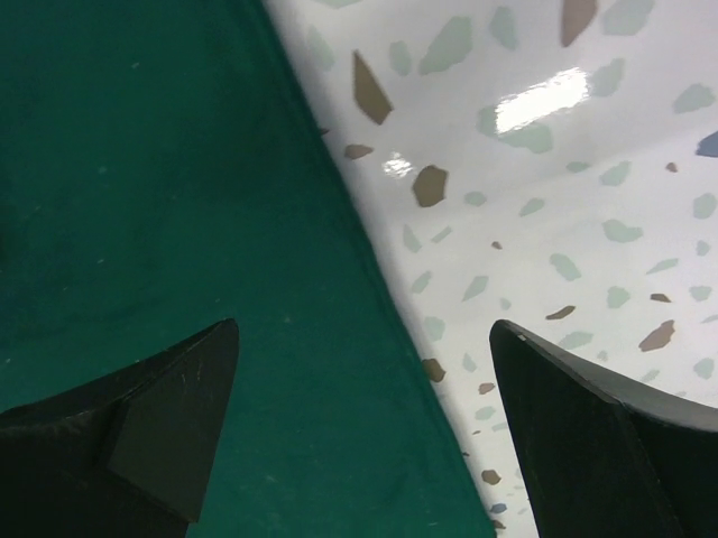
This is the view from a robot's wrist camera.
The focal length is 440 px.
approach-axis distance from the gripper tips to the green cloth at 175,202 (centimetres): 6.7
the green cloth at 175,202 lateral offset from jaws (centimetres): 8.4 to the left
